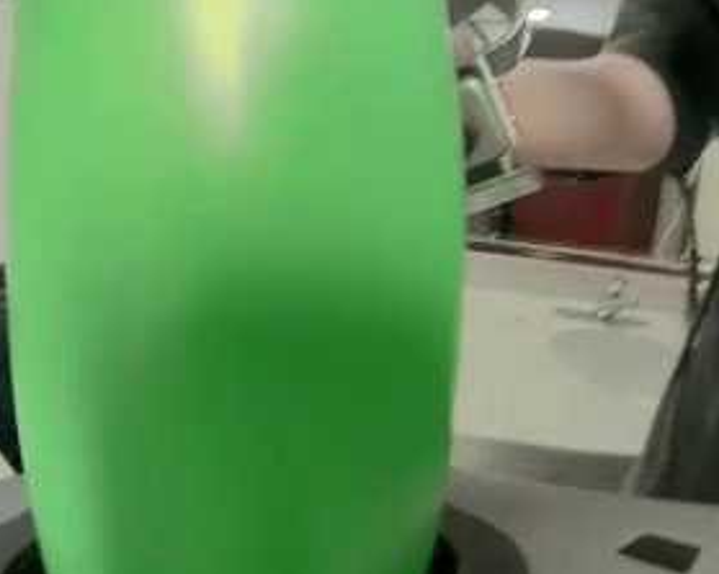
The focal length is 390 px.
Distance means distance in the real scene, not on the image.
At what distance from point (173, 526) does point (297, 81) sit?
0.197ft

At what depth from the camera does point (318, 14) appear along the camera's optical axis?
4.2 centimetres

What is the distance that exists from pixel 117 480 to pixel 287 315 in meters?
0.03

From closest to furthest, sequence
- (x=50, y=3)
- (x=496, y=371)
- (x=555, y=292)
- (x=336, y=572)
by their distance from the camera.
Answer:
(x=50, y=3), (x=336, y=572), (x=496, y=371), (x=555, y=292)

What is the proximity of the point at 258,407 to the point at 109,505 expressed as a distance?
0.03m

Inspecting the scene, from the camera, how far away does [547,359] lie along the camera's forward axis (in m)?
0.77

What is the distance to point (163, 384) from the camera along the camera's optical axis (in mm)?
41

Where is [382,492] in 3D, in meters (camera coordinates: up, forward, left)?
(-0.030, 0.057, -0.005)

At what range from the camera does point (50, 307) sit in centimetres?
3.9

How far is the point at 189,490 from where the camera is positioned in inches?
1.73

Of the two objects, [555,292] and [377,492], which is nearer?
[377,492]

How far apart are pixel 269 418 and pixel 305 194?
27 millimetres

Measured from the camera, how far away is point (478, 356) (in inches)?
29.36

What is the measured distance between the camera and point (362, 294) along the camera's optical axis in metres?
0.05

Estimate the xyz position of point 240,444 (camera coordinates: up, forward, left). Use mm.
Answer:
(-20, 45, 13)

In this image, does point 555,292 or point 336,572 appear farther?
point 555,292

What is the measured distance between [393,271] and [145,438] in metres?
0.04

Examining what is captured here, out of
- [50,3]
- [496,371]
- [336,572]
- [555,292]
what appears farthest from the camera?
[555,292]

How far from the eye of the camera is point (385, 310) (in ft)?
0.17

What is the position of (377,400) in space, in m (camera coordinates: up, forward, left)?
(-0.015, 0.053, -0.003)

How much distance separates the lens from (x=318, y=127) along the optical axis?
4.4 cm

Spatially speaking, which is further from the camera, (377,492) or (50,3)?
(377,492)
